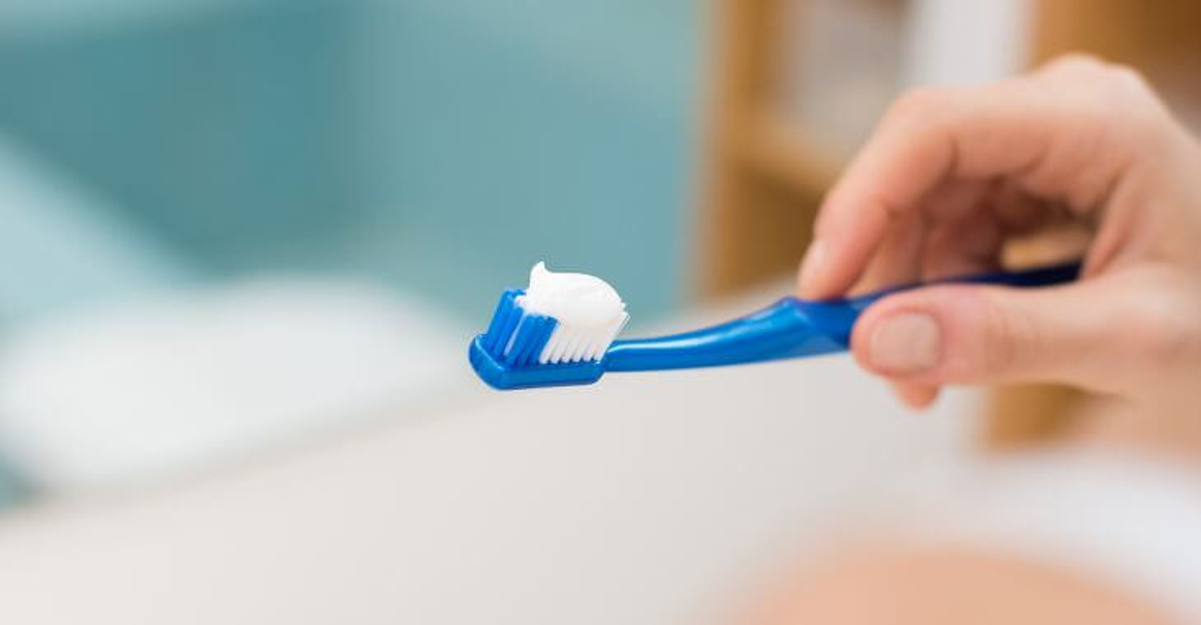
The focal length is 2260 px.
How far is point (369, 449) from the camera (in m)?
0.744
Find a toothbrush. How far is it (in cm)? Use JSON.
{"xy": [591, 347], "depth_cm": 47.2}
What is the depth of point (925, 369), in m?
0.536
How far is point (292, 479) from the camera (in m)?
0.724
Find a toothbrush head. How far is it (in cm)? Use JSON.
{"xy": [548, 333], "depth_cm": 45.9}
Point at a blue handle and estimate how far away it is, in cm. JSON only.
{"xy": [788, 329], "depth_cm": 51.2}
